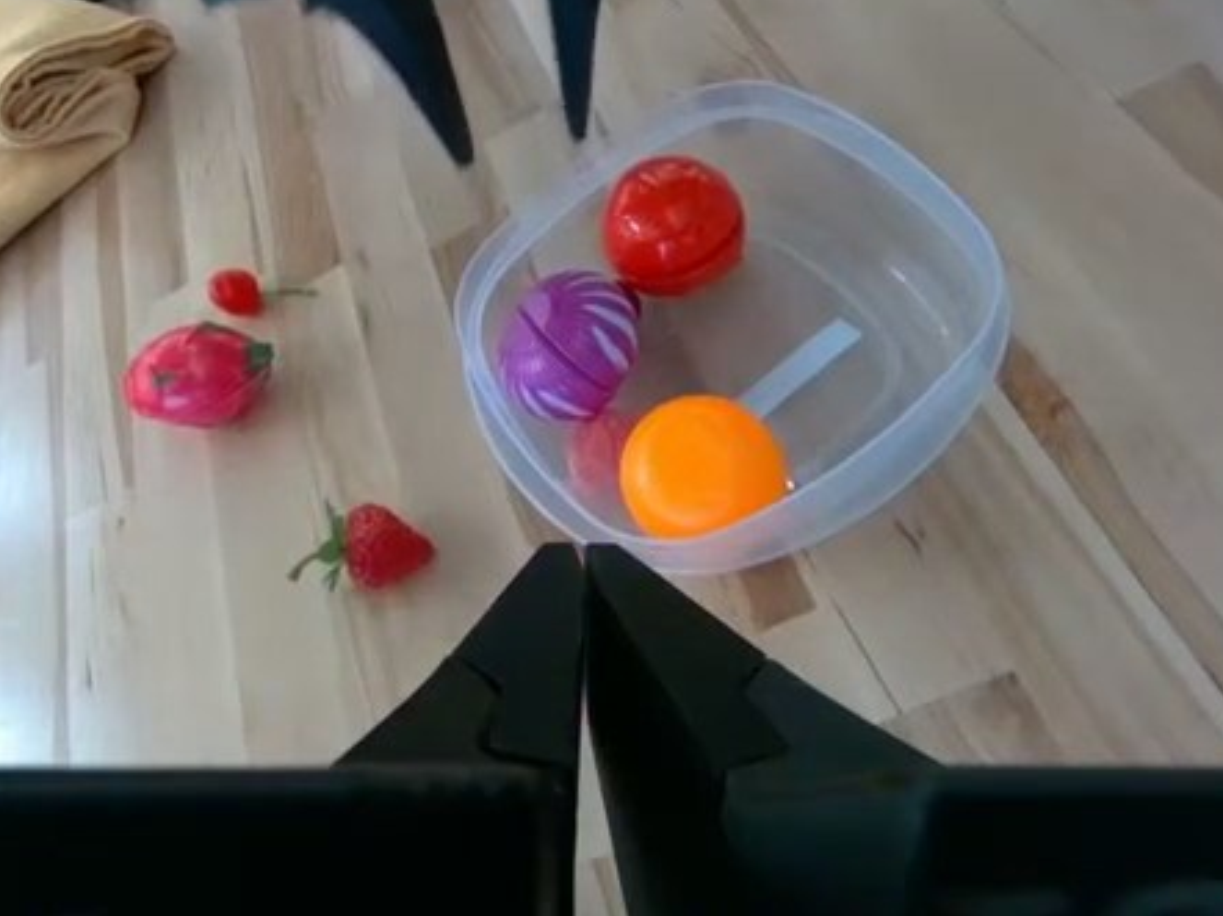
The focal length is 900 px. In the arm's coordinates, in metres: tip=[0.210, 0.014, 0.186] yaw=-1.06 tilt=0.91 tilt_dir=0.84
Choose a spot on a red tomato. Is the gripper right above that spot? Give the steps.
Red tomato: pixel (676, 222)
Where the gripper would land: (799, 783)
Gap right in the picture ≈ -0.010 m
Gap up in the picture ≈ 0.182 m
Picture right, in the arm's axes = (cos(yaw), sin(yaw)) = (cos(-1.06), sin(-1.06)) = (0.489, -0.872)
Picture up, in the arm's axes = (-sin(yaw), cos(yaw)) = (0.872, 0.489)
Move = gap right × picture right + gap up × picture up = -0.010 × (0.489, -0.872) + 0.182 × (0.872, 0.489) = (0.154, 0.098) m
New position = tip + move = (0.210, 0.014) + (0.154, 0.098) = (0.364, 0.112) m
Distance to move = √(0.154² + 0.098²) = 0.183 m
Lined up (within 0.02 m)? 0.183 ≥ 0.02, so no
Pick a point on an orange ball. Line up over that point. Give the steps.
Orange ball: pixel (698, 463)
Where the gripper would land: (799, 783)
Gap right in the picture ≈ -0.012 m
Gap up in the picture ≈ 0.088 m
Picture right, in the arm's axes = (cos(yaw), sin(yaw)) = (cos(-1.06), sin(-1.06)) = (0.489, -0.872)
Picture up, in the arm's axes = (-sin(yaw), cos(yaw)) = (0.872, 0.489)
Move = gap right × picture right + gap up × picture up = -0.012 × (0.489, -0.872) + 0.088 × (0.872, 0.489) = (0.071, 0.053) m
New position = tip + move = (0.210, 0.014) + (0.071, 0.053) = (0.281, 0.067) m
Distance to move = √(0.071² + 0.053²) = 0.089 m
Lined up already (within 0.02 m)? 0.089 ≥ 0.02, so no
